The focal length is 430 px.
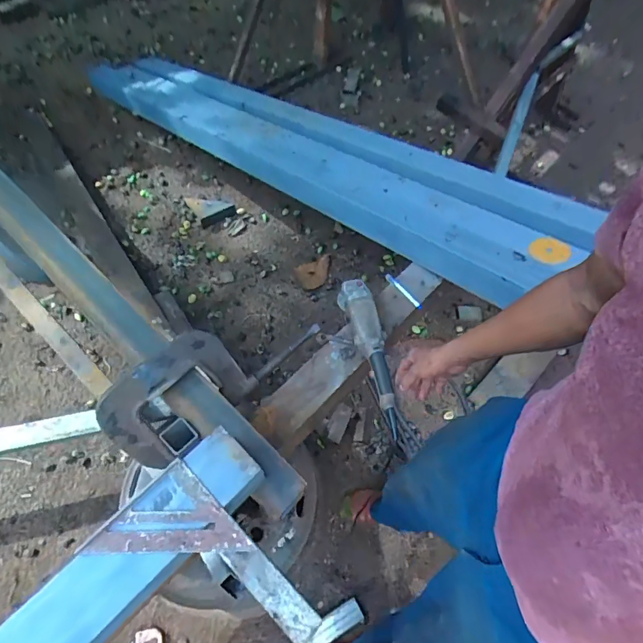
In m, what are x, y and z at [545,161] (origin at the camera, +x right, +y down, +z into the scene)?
(1.160, -0.825, 2.208)

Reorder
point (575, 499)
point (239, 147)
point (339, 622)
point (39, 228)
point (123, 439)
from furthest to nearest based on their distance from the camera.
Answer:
1. point (239, 147)
2. point (339, 622)
3. point (39, 228)
4. point (123, 439)
5. point (575, 499)

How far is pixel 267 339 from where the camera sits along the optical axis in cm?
154.8

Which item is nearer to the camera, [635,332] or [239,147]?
[635,332]

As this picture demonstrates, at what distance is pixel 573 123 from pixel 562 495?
2.730 metres

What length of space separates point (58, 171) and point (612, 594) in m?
2.098

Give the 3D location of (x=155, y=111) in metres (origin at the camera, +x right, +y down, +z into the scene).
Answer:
(-0.741, -0.939, 1.906)

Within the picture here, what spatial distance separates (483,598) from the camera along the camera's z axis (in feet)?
1.710

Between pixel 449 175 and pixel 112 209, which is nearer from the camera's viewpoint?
pixel 449 175

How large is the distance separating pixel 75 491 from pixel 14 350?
574mm

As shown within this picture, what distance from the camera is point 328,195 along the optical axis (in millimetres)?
1264

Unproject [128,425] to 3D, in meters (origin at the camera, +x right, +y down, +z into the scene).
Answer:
(-0.342, 0.183, 0.756)

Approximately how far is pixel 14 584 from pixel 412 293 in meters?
1.331

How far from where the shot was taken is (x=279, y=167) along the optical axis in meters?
1.435

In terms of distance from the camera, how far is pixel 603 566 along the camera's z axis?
9.72 inches

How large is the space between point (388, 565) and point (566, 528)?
111.5 centimetres

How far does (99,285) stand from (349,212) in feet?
2.270

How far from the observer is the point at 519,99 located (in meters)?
1.573

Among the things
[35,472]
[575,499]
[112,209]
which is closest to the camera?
[575,499]

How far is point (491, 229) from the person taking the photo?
1.110m

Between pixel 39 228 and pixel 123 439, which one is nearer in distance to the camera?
pixel 123 439

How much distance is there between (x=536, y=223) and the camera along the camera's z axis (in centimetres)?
110.9

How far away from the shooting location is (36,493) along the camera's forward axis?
4.142ft
